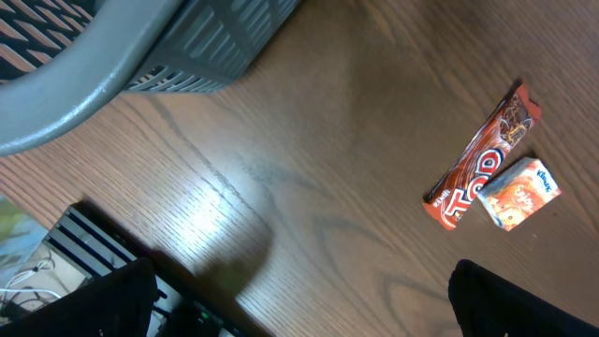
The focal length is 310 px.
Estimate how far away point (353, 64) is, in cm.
35.0
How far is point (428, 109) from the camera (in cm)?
35.6
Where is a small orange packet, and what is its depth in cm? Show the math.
Pixel: (522, 188)
Edges: (489, 214), (547, 171)
Apparent size = sqrt((547 - 489)^2 + (214 - 171)^2) = 72 px
True size: about 7.7 cm
Distance = focal length * true size / apparent size = 310 * 7.7 / 72 = 33.2 cm
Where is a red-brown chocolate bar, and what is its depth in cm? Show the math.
Pixel: (515, 116)
Edges: (435, 218), (529, 99)
Apparent size = sqrt((529 - 435)^2 + (218 - 99)^2) = 152 px
True size: about 17.1 cm
Distance = focal length * true size / apparent size = 310 * 17.1 / 152 = 34.9 cm
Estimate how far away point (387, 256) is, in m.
0.378
